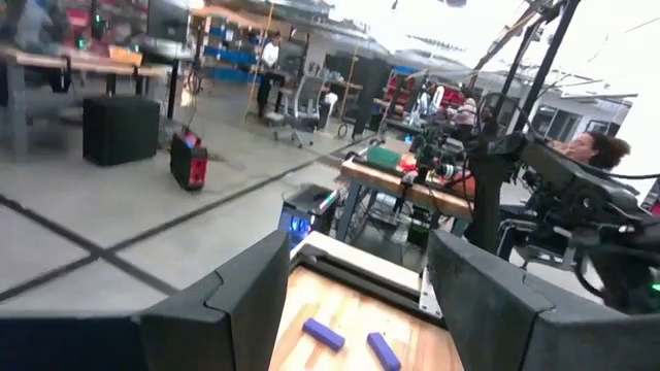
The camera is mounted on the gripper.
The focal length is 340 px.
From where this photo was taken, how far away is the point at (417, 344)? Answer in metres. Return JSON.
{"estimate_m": 0.636}

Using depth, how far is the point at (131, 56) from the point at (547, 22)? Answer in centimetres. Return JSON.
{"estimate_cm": 338.0}

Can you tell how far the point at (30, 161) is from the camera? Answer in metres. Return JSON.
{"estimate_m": 2.676}

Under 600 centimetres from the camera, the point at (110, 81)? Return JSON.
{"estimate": true}

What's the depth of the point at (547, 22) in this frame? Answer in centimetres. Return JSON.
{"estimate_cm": 197.8}

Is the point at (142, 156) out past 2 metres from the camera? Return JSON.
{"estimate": true}

